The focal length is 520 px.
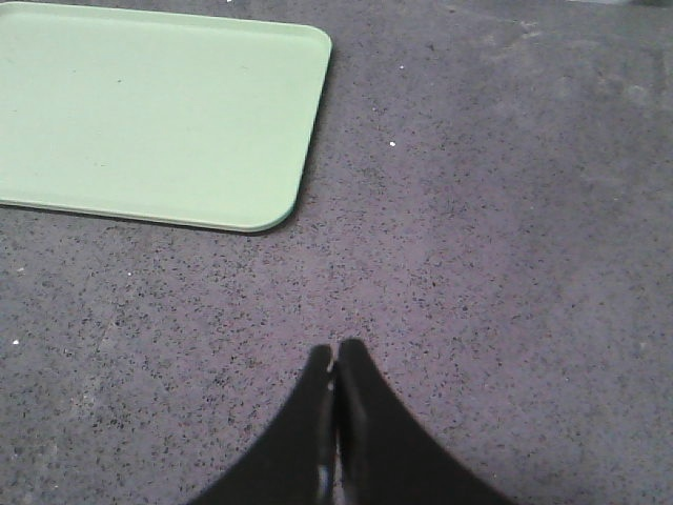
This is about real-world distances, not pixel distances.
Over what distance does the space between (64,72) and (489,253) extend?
426 millimetres

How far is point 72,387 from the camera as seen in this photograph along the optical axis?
321 millimetres

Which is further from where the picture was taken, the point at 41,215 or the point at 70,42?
the point at 70,42

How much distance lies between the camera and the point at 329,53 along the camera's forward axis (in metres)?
0.51

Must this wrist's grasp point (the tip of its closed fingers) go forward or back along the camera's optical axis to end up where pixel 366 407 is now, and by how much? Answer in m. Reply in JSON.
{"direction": "back", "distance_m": 0.032}

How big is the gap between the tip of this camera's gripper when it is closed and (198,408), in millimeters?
225

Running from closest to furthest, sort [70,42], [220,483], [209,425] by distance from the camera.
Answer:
[220,483], [209,425], [70,42]

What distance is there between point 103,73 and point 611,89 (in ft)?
1.58

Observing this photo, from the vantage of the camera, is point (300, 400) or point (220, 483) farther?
point (300, 400)

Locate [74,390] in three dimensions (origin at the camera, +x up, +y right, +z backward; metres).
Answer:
(-0.092, -0.158, -0.319)

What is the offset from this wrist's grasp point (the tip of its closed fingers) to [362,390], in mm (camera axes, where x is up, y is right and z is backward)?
(6, 2, 26)

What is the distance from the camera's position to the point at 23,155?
17.19 inches

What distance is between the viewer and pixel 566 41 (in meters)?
0.54

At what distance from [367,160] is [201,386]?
0.23m

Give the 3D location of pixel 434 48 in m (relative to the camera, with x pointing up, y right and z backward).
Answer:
(0.196, 0.104, -0.533)

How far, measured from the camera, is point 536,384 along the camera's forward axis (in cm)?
32.2

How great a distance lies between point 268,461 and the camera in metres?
0.07

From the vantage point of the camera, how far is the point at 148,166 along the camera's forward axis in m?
0.43

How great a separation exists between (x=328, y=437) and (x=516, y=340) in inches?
11.49

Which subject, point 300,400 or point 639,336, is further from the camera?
point 639,336

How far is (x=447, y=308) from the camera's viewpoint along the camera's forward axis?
1.160 ft

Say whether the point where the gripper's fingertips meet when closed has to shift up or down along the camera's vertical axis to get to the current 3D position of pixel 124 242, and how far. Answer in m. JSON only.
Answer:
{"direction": "up", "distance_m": 0.030}

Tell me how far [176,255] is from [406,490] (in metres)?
0.34

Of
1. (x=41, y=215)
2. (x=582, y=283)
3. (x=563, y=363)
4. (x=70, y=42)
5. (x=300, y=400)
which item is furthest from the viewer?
(x=70, y=42)

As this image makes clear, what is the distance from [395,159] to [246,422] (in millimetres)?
243

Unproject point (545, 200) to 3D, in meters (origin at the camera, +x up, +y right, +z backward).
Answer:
(0.031, 0.167, -0.411)

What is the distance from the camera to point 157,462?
29.5cm
